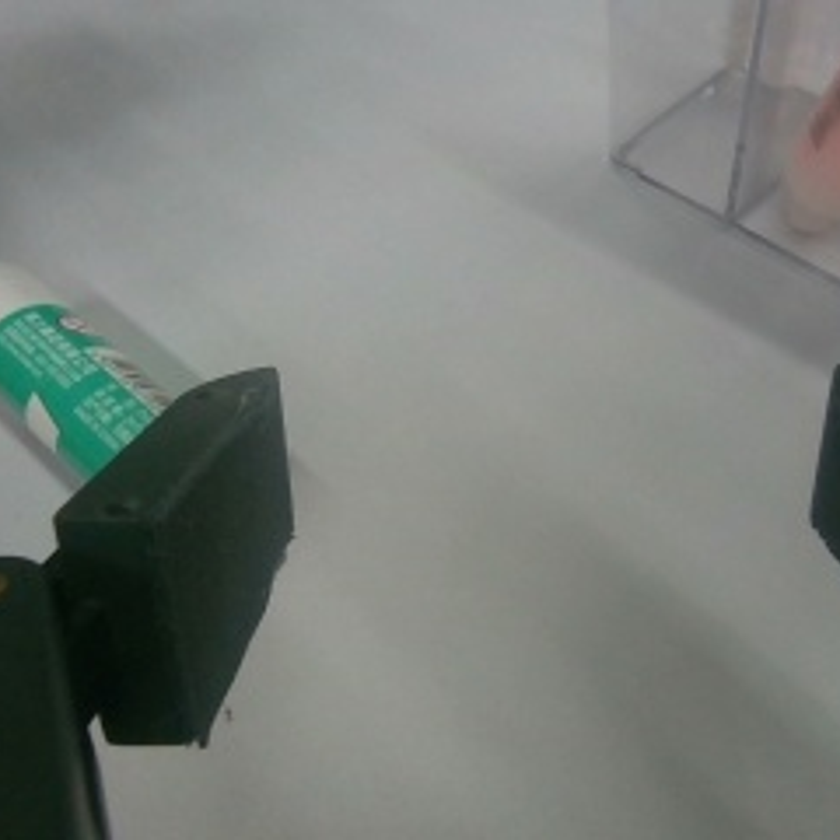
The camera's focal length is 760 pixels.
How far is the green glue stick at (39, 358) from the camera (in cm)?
15.6
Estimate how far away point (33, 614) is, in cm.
6.2
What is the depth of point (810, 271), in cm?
18.1
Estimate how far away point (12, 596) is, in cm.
6.4
